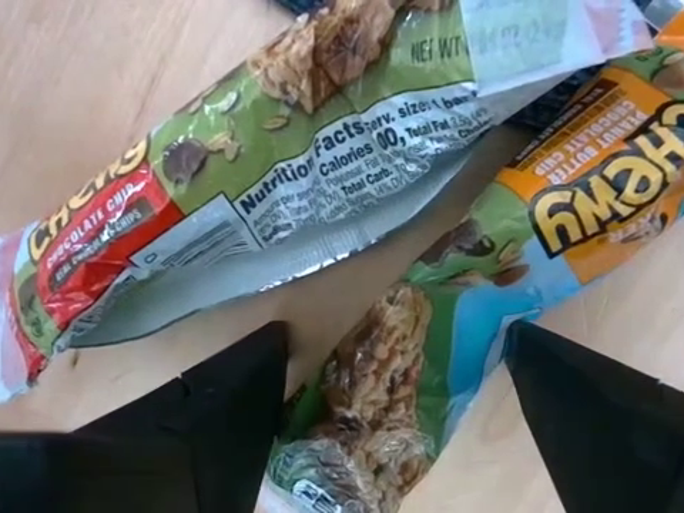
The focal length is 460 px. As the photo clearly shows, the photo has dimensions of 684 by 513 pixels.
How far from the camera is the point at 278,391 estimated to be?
0.094 m

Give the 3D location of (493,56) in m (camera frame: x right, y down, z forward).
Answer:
(0.024, -0.032, 0.073)

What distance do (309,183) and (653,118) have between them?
60 millimetres

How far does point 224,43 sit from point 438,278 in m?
0.067

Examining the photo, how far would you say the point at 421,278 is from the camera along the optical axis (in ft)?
0.284

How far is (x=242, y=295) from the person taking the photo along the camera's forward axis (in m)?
0.100

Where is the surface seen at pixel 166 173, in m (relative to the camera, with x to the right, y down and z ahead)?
(-0.030, -0.014, 0.078)

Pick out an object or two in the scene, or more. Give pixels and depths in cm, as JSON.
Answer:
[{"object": "red label", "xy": [109, 245], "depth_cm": 8.0}]

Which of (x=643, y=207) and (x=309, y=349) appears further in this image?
(x=309, y=349)

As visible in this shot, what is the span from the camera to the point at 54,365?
0.112 meters

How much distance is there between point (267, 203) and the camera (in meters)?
0.085

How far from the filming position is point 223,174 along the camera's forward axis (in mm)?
79

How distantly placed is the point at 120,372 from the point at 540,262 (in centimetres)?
9.8

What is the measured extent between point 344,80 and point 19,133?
77 mm

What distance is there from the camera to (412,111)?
0.079m

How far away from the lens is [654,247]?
0.105 m

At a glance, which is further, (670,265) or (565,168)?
(670,265)

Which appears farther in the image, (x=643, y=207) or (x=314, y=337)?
(x=314, y=337)
